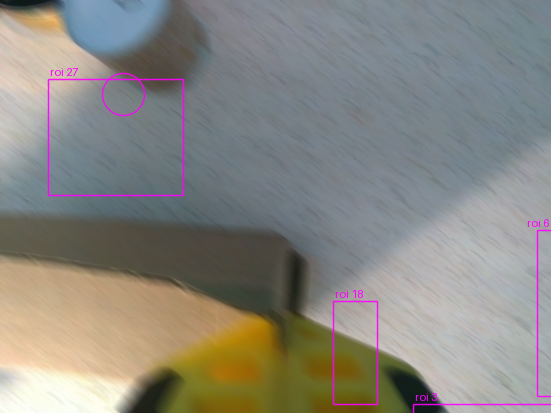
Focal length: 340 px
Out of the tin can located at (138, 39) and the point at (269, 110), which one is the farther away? the point at (269, 110)
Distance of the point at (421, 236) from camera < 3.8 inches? no
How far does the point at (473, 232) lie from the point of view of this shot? 8.7 inches
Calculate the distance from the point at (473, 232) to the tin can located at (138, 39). 9.7 inches
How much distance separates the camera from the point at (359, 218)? 9.2 inches
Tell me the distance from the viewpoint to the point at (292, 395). 2.2 inches
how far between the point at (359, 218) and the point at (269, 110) 4.0 inches
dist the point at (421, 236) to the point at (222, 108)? 6.7 inches
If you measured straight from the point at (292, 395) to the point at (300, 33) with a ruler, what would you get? 10.1 inches
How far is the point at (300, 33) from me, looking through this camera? 9.9 inches
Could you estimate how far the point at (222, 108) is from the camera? 10.1 inches
